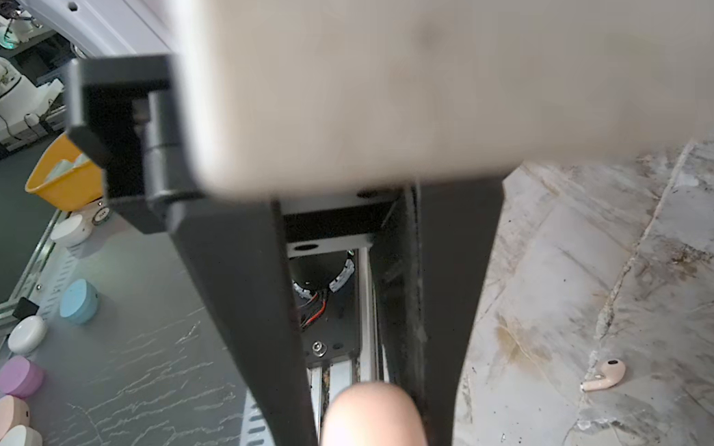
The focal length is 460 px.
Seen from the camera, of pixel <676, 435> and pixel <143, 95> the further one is pixel <676, 435>.
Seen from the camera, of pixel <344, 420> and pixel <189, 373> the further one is pixel <189, 373>.
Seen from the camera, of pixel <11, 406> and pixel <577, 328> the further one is pixel <11, 406>.
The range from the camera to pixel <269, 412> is 89 millimeters.
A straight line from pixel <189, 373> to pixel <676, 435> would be 428 millimeters long.
